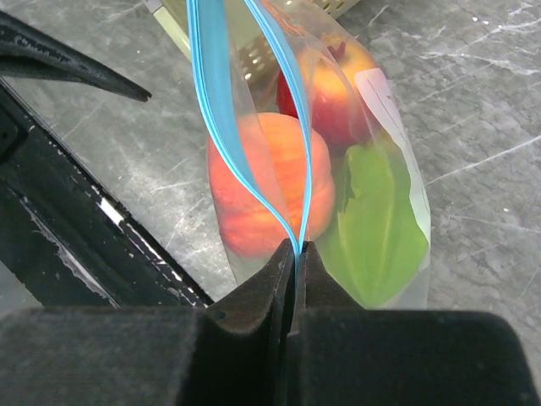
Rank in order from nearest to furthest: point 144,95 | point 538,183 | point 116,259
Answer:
point 144,95, point 538,183, point 116,259

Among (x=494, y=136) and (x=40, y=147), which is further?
(x=40, y=147)

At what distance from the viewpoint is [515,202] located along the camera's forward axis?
30.7 cm

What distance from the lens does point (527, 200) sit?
0.305 meters

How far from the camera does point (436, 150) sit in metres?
0.322

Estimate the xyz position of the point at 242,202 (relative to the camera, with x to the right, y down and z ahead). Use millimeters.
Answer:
(-13, 0, 181)

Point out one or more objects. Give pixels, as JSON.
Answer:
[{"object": "zipper", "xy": [217, 111]}]

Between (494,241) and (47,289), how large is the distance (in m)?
0.428

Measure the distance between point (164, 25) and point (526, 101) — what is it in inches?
12.42

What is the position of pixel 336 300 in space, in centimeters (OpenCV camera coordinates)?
(1.5, 2.2, 8.3)

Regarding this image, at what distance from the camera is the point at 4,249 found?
0.393m

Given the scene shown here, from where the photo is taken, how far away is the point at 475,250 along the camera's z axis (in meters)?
0.312

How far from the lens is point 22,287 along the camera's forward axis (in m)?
0.390

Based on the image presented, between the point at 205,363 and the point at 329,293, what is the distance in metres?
0.055

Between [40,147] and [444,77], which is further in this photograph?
[40,147]

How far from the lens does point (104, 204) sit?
0.380m

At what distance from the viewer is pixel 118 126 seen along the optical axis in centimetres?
38.1

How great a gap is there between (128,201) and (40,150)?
0.349ft
